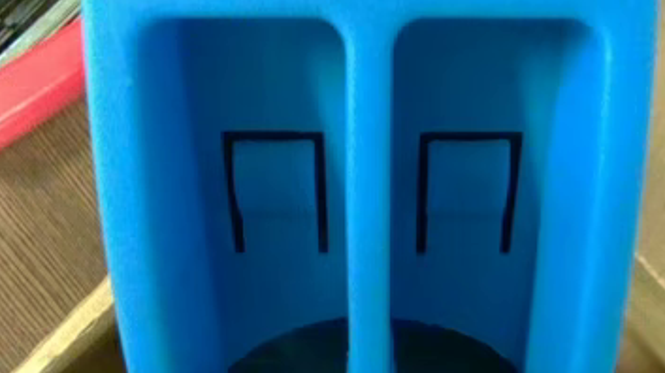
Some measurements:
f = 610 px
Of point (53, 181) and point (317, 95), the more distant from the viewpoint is point (53, 181).
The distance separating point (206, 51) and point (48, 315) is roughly 18.8 cm.
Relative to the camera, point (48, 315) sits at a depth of 22.2 cm.
